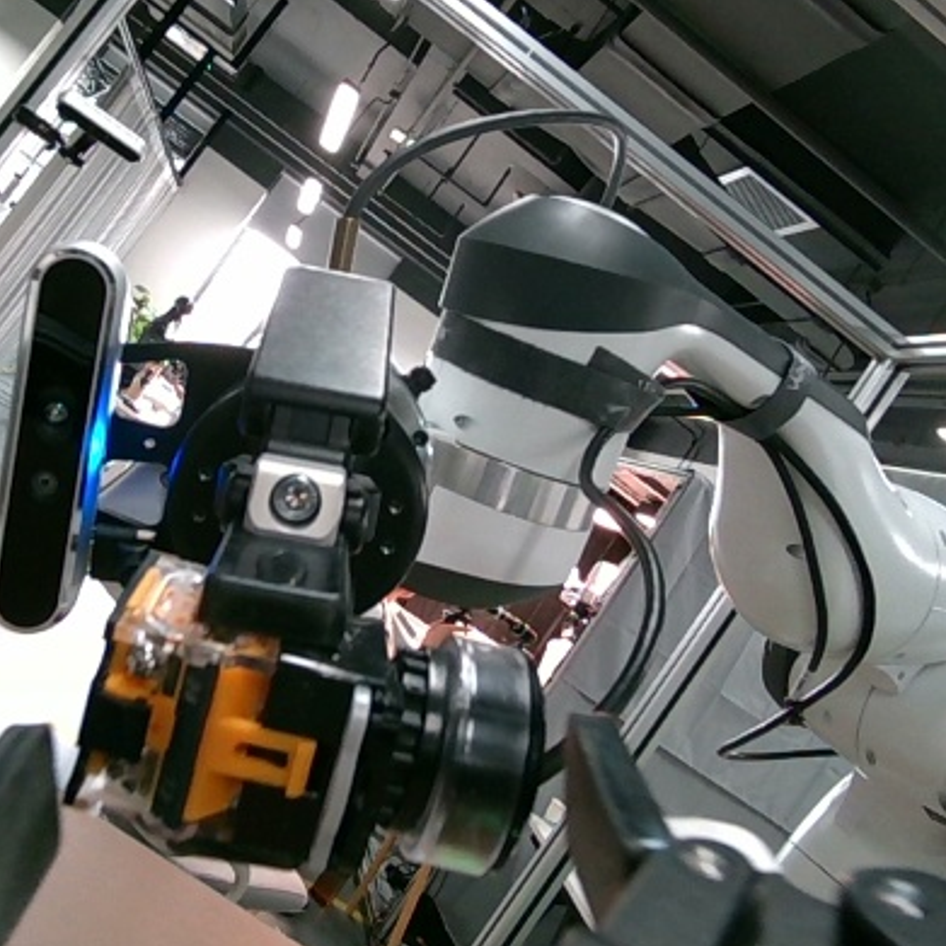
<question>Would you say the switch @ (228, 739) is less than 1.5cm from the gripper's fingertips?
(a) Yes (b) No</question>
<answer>b</answer>
